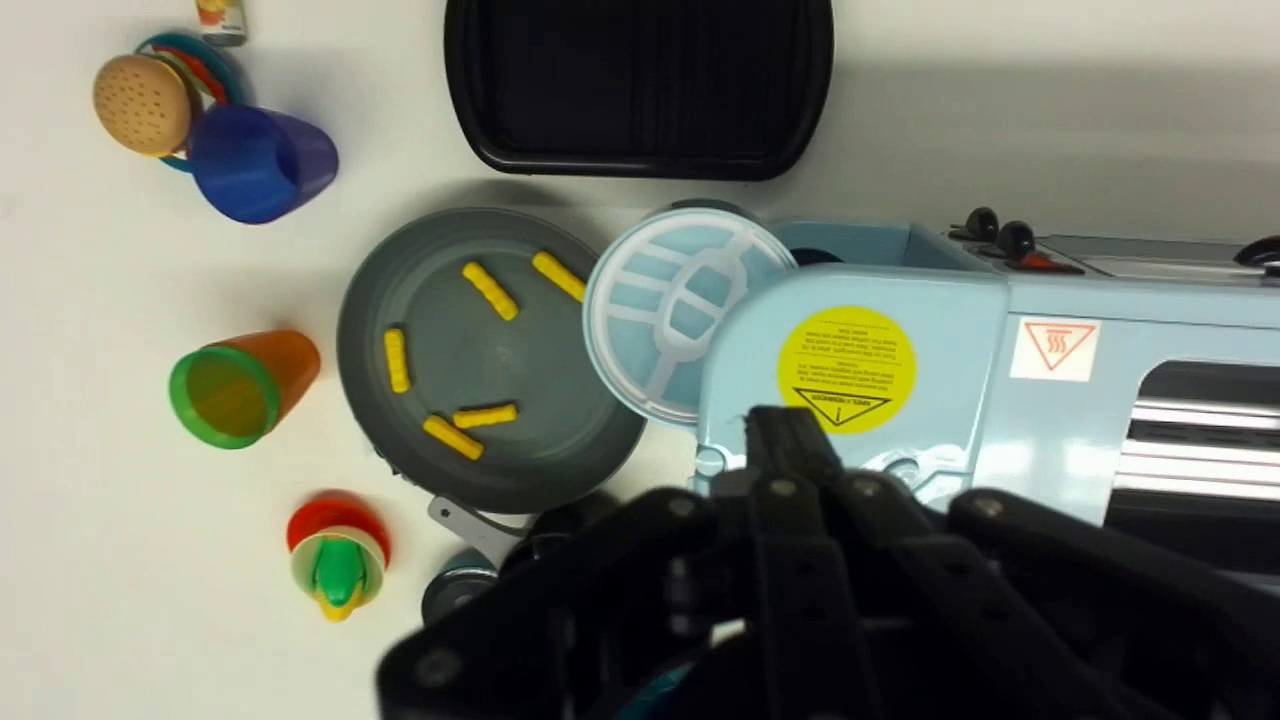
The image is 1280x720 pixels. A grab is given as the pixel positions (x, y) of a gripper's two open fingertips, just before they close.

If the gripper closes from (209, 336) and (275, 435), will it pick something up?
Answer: Yes

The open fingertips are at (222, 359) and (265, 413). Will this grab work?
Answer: No

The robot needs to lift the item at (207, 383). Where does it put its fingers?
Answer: [[207, 337], [279, 434]]

